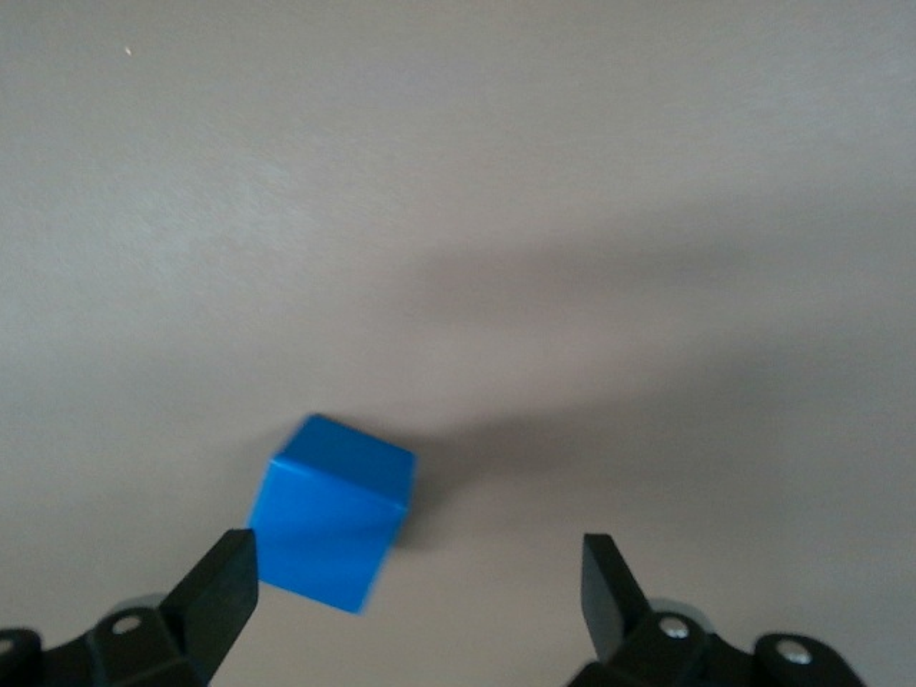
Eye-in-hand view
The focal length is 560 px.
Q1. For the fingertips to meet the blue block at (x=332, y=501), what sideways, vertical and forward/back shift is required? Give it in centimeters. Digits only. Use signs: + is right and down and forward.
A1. -3.4, -0.2, +3.0

